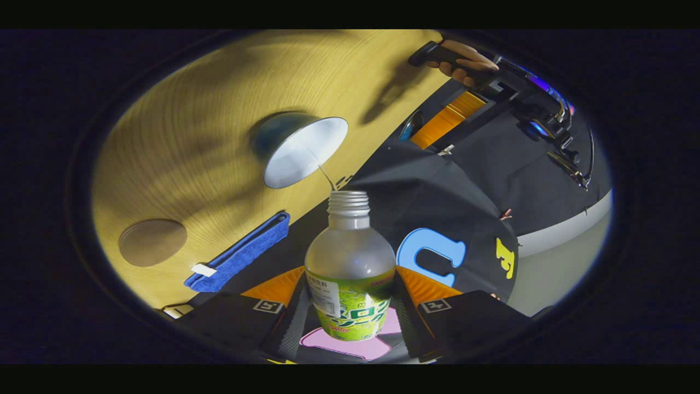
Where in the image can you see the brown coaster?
[153, 243]

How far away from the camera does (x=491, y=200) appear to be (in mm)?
542

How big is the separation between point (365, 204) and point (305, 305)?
9.5cm

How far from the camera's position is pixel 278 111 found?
116 millimetres

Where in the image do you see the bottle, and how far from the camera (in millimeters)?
(350, 258), 97 millimeters

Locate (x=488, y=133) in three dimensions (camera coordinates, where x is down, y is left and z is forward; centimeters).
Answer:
(-35.8, -63.3, 55.2)

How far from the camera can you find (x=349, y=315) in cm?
10.0

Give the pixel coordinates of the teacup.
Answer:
(303, 155)

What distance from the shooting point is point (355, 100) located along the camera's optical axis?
19.1 centimetres

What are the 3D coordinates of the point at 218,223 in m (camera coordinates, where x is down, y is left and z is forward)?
(0.030, 0.162, 0.165)

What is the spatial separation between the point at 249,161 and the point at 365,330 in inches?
7.83

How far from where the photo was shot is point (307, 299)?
0.360 ft

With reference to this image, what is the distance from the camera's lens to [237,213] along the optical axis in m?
0.19

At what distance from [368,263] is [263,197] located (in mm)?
189

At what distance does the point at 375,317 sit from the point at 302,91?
8.55 inches

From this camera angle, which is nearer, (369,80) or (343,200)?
(343,200)

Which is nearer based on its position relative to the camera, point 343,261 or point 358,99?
point 343,261

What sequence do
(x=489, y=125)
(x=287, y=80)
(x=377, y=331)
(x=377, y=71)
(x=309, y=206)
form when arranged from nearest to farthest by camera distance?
(x=287, y=80), (x=377, y=331), (x=377, y=71), (x=309, y=206), (x=489, y=125)

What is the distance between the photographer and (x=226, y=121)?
0.272 ft

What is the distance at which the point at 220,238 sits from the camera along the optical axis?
191mm
